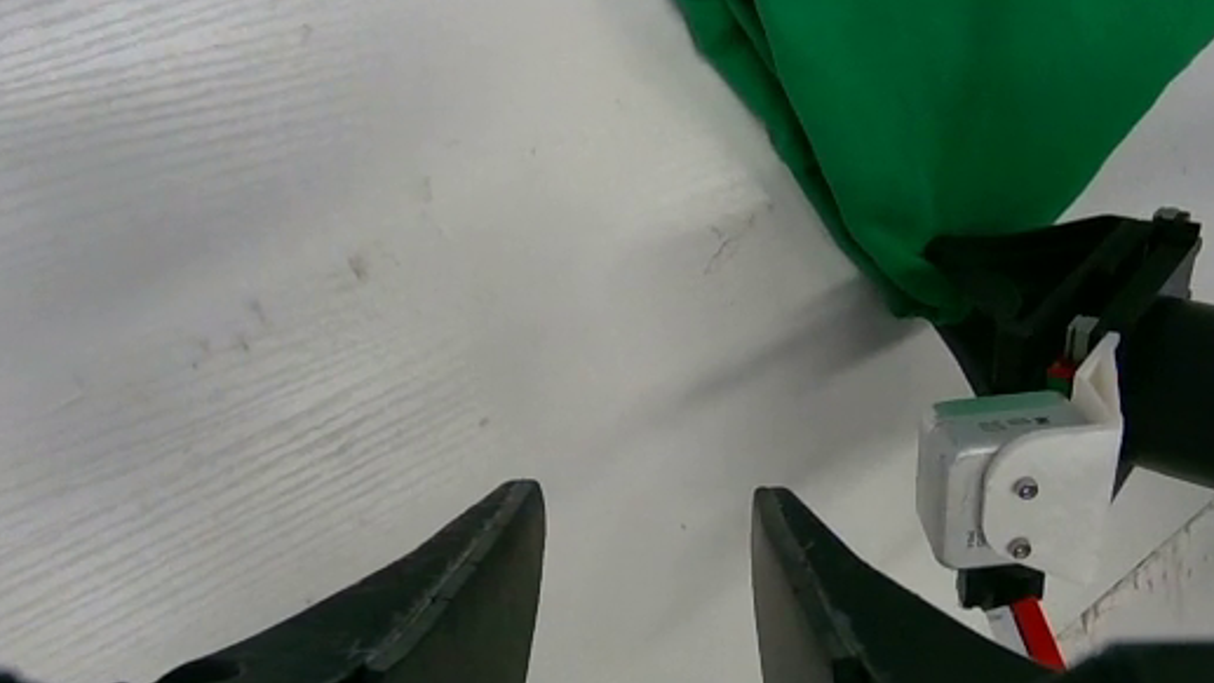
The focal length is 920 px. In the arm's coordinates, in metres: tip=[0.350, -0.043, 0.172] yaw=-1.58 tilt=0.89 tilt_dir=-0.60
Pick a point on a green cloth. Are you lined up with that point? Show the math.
Green cloth: pixel (949, 8)
Where the gripper would land, going straight down: (373, 378)
Error right in the image ≈ 0.200 m
Error up in the image ≈ 0.124 m
Image right, in the arm's axes = (cos(yaw), sin(yaw)) = (cos(-1.58), sin(-1.58)) = (-0.009, -1.000)
Image up, in the arm's axes = (-sin(yaw), cos(yaw)) = (1.000, -0.009)
Move = error right × image right + error up × image up = 0.200 × (-0.009, -1.000) + 0.124 × (1.000, -0.009) = (0.122, -0.201) m
Goal = tip + move = (0.350, -0.043) + (0.122, -0.201) = (0.472, -0.244) m
Length of the move = √(0.122² + (-0.201)²) = 0.235 m
Lined up (within 0.02 m)? 0.235 ≥ 0.02, so no
